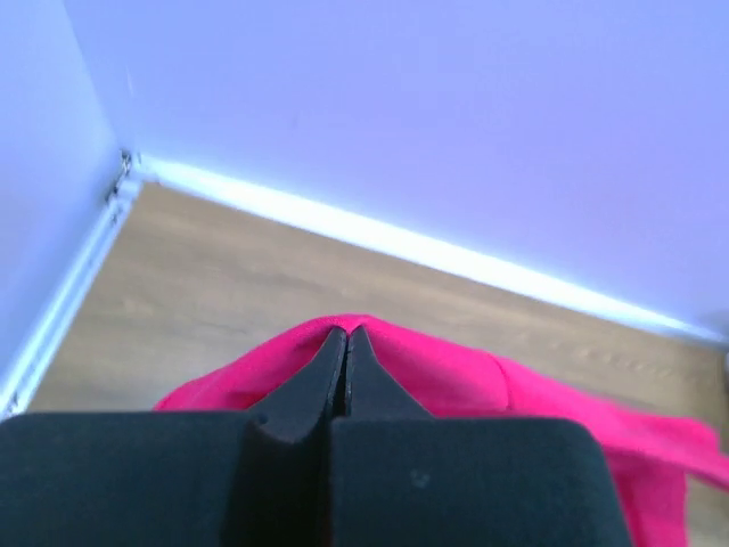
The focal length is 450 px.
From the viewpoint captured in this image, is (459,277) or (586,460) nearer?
(586,460)

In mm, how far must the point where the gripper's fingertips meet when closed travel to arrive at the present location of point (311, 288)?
385

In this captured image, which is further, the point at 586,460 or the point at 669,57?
the point at 669,57

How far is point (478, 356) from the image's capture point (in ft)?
0.85

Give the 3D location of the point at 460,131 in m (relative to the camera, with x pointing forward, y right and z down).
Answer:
(0.429, 0.090, -0.142)

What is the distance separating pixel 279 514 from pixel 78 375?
47.1 cm

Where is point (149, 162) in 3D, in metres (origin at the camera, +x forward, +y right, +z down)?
(0.552, -0.271, -0.145)

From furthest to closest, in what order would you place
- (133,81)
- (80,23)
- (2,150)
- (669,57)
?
(133,81) → (80,23) → (2,150) → (669,57)

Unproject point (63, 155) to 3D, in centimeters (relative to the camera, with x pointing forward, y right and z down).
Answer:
(45.2, -31.2, -12.6)

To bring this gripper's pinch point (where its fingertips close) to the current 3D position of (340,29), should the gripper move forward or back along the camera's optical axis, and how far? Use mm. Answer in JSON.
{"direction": "forward", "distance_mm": 211}

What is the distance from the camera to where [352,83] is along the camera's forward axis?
15.94 inches

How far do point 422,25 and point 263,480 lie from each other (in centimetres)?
37.4

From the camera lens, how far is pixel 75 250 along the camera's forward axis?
0.50 m

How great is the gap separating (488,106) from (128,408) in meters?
0.44

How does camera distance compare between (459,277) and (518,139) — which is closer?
(518,139)

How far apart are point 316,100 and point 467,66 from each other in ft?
0.48

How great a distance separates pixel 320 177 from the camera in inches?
20.77

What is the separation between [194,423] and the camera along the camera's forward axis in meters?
0.03

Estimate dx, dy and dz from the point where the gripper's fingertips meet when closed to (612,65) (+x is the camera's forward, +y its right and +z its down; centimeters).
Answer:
(19.4, 19.7, -18.5)

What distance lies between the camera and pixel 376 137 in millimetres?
457

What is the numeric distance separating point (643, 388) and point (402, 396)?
2.069 feet

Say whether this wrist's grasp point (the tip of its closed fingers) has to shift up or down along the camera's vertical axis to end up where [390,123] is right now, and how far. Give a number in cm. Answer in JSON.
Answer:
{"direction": "up", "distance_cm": 17.1}

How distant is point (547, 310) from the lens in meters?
0.60

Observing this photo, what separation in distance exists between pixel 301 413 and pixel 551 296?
597 mm

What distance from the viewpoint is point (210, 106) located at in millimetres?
463

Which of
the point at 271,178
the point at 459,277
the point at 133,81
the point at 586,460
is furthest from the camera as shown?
the point at 459,277

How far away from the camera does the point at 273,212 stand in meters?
0.56
